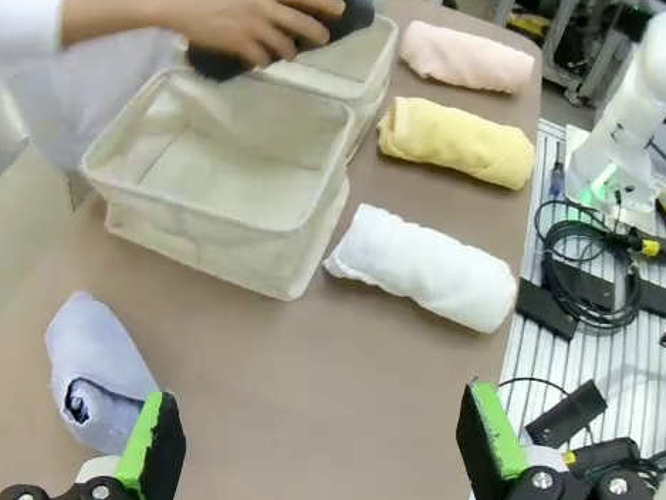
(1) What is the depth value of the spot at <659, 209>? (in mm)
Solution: Roughly 979 mm
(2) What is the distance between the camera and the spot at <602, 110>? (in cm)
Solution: Roughly 231.4 cm
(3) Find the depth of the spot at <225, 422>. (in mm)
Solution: Roughly 522 mm
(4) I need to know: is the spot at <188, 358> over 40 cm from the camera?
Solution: Yes
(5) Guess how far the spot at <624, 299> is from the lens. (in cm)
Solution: Roughly 84.5 cm
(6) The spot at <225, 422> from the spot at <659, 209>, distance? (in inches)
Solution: Roughly 39.1 in
